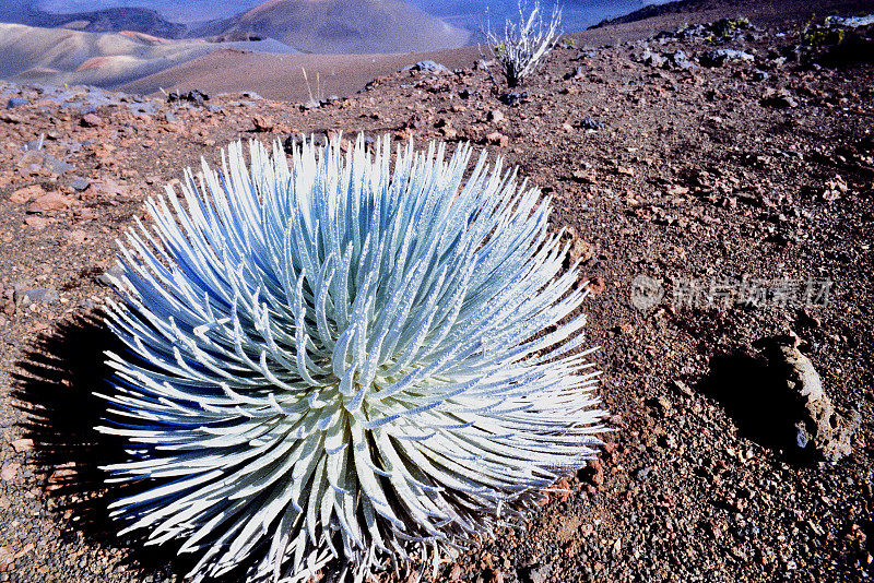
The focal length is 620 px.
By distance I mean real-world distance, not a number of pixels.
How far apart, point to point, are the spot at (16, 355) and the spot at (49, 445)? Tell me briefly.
Estimated: 149 mm.
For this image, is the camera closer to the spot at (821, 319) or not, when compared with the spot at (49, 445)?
no
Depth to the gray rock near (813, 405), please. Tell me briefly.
Its depth is about 650 mm.
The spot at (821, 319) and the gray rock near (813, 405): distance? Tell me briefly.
Around 203 mm.
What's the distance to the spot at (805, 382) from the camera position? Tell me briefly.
That's 664 mm.
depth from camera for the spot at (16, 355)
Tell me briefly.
Looks like 717 mm.
